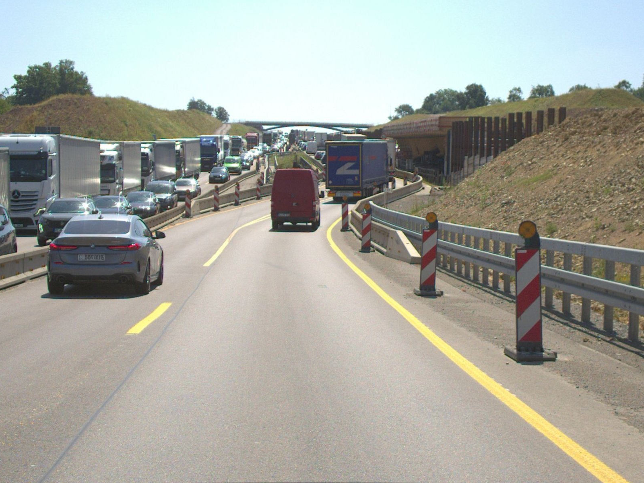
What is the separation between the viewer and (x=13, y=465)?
8.39 metres

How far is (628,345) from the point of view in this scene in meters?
17.4

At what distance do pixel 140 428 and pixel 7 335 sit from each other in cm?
759

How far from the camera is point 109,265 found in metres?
22.9

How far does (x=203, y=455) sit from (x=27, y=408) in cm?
245

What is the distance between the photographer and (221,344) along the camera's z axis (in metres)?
16.2

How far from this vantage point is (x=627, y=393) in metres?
12.5

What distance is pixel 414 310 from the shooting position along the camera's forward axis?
2154cm

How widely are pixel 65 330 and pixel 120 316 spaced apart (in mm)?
2331

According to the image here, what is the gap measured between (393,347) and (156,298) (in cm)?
823

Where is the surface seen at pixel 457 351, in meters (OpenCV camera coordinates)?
(1.55, 1.25, 15.83)

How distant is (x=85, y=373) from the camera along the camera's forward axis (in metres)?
13.3

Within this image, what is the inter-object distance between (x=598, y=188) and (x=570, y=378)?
33.7 metres

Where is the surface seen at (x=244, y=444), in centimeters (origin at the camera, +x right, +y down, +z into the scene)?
(-52, 135, 924)

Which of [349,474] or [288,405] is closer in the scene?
[349,474]

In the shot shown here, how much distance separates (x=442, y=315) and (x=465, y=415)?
989 centimetres

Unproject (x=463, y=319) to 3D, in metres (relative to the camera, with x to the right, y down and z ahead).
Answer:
(2.08, 1.14, 20.27)

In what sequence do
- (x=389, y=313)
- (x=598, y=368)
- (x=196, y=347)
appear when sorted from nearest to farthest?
(x=598, y=368) < (x=196, y=347) < (x=389, y=313)

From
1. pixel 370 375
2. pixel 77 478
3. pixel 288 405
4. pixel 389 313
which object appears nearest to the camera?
pixel 77 478

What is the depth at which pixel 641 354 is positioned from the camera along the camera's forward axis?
16.2 meters

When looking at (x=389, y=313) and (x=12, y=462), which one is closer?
(x=12, y=462)

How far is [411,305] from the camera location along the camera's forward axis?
22717 mm

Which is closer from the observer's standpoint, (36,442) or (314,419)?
(36,442)
